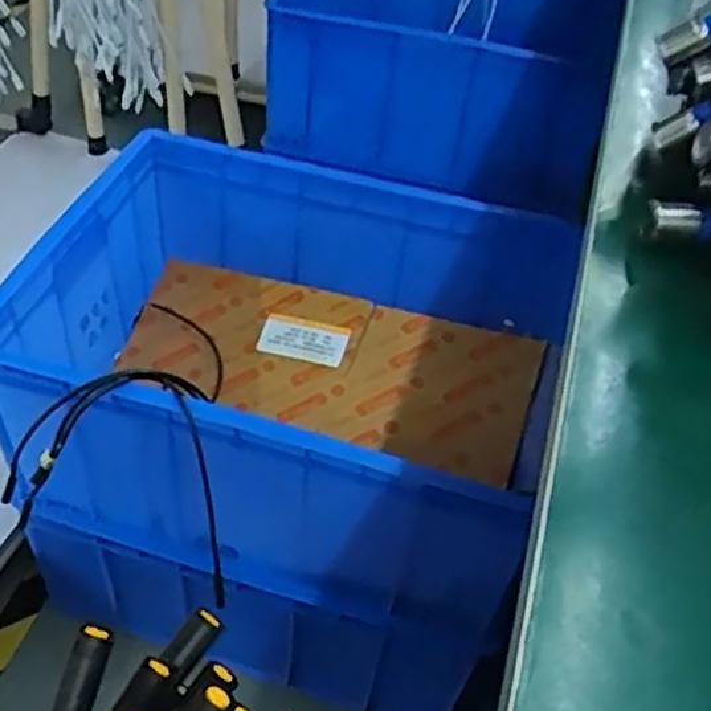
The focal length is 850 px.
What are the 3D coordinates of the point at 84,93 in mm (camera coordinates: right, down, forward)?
(-456, -437, 1425)

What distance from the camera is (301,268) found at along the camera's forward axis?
1024mm

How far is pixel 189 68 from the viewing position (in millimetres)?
1355

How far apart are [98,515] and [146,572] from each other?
0.080 m

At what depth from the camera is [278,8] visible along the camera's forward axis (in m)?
1.230

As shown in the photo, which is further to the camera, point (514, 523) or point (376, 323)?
point (376, 323)

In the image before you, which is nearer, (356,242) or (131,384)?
(131,384)

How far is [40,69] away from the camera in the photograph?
141.1 cm

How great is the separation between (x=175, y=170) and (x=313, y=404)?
0.323 meters

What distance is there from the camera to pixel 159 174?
99.8 centimetres

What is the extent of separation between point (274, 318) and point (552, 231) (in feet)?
1.016

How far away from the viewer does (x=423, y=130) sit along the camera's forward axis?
51.28 inches

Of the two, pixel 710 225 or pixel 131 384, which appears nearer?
pixel 710 225

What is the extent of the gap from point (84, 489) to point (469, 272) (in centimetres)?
47.9

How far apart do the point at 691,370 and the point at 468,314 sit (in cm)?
60.9

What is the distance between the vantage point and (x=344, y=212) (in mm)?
991

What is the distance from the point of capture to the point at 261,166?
98.0 centimetres

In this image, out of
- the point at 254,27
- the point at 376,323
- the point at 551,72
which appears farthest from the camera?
the point at 254,27

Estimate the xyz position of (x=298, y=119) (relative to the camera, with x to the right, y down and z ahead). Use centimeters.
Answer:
(-9.4, -37.3, 138.5)

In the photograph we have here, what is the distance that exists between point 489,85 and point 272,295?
558mm

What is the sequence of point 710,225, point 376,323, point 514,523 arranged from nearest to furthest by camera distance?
1. point 710,225
2. point 514,523
3. point 376,323

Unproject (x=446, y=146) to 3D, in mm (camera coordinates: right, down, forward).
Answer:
(131, -305, 1295)

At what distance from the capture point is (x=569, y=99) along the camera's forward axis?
3.914 ft
